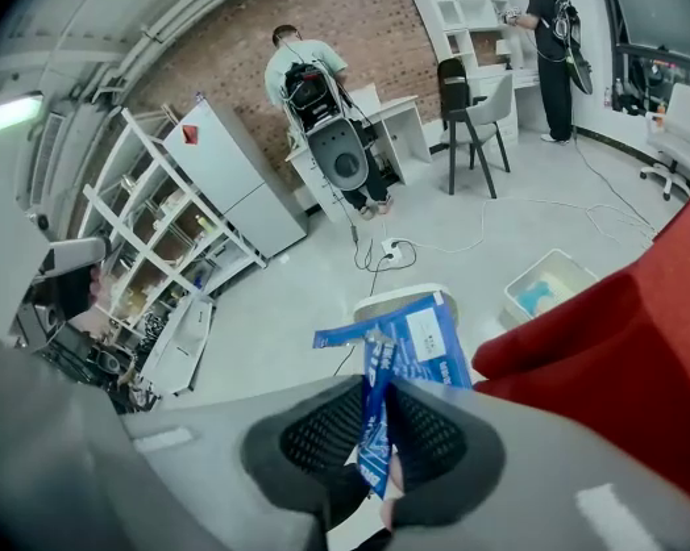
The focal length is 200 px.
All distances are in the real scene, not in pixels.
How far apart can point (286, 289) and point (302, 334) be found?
524 mm

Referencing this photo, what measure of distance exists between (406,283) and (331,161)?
3.061ft

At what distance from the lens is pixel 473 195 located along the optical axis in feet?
4.07

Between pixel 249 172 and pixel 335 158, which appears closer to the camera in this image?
pixel 335 158

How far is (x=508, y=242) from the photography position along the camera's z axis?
2.859 feet

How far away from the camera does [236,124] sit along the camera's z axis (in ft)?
5.02

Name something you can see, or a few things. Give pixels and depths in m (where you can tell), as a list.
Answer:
- blue snack wrapper [414,342]: 0.115 m
- bin [387,307]

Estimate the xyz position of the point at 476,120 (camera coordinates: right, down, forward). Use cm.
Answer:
(71.7, -91.2, 81.9)

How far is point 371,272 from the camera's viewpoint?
127.0cm

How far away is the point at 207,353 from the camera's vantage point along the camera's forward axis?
1.73 m

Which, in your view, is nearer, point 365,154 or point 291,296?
point 365,154

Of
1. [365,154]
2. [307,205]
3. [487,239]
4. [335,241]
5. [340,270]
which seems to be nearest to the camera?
[487,239]

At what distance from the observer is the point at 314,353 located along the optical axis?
43.65 inches

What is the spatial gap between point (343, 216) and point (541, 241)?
1.65m

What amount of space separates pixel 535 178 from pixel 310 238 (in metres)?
2.07

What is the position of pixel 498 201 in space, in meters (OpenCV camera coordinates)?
(1.035, -0.522, 1.077)

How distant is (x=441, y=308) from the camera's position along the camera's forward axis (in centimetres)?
12.1

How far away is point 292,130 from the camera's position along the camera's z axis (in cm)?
172.1
